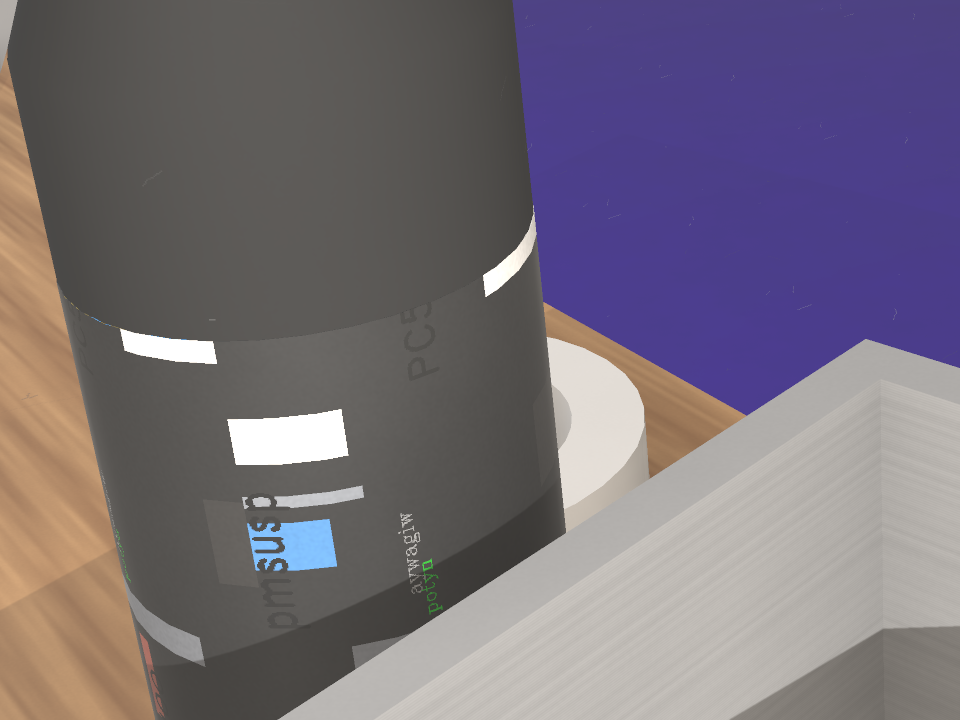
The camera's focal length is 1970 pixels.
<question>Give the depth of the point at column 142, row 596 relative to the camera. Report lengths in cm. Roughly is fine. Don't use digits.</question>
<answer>Thirty-two centimetres.</answer>
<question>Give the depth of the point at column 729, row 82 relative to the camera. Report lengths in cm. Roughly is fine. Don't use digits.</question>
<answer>Two hundred fifty-one centimetres.</answer>
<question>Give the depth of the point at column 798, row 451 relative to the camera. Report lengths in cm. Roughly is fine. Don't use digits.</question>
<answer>Thirty centimetres.</answer>
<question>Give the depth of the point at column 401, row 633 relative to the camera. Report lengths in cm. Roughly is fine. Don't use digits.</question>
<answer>Thirty centimetres.</answer>
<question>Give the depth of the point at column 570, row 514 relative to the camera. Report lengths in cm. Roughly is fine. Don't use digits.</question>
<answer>Forty-seven centimetres.</answer>
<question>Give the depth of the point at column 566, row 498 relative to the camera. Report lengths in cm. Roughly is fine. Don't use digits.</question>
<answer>Forty-seven centimetres.</answer>
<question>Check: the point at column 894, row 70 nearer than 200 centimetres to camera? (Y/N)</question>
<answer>N.</answer>
